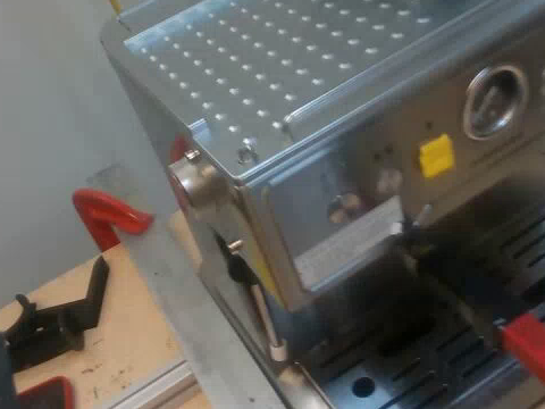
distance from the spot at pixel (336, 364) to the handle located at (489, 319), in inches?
7.9 inches
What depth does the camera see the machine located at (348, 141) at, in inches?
13.5 inches
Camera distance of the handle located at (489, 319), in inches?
15.0 inches
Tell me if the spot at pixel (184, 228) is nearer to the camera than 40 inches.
Yes
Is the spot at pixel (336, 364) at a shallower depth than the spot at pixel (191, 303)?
Yes
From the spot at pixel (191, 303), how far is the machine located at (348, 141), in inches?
14.2 inches
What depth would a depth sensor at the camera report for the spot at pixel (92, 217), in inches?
31.6 inches
